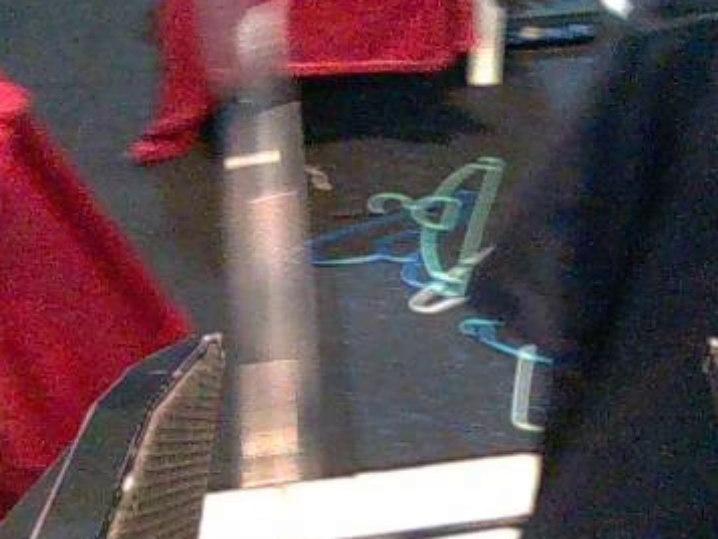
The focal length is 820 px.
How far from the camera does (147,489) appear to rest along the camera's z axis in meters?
0.083

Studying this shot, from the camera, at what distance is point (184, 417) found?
3.69 inches

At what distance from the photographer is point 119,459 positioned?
0.082 metres

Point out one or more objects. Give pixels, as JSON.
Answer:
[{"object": "blurred silver strip", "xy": [250, 184]}]

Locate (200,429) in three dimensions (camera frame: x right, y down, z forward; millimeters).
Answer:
(-19, 19, 100)

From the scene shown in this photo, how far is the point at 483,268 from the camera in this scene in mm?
432

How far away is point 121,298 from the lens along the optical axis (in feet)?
1.033

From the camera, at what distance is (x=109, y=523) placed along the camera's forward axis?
76 millimetres

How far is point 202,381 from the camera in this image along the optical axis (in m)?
0.099

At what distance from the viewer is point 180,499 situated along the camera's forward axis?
3.60 inches
